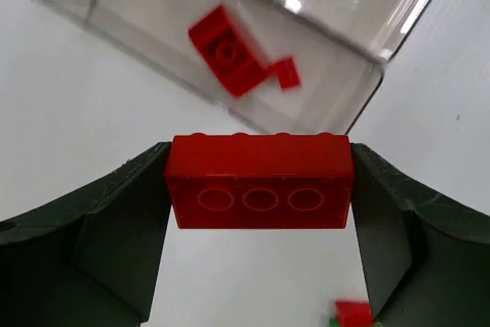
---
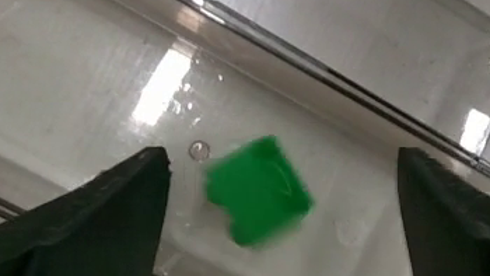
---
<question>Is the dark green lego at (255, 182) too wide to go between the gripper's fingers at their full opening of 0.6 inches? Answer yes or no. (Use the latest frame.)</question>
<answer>Yes</answer>
